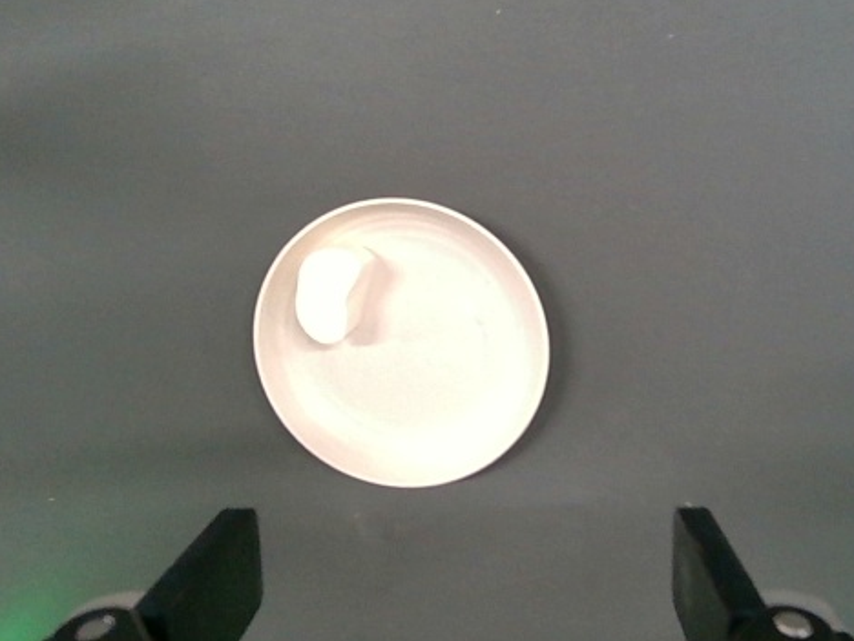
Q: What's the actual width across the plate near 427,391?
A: roughly 20 cm
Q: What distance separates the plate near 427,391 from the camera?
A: roughly 49 cm
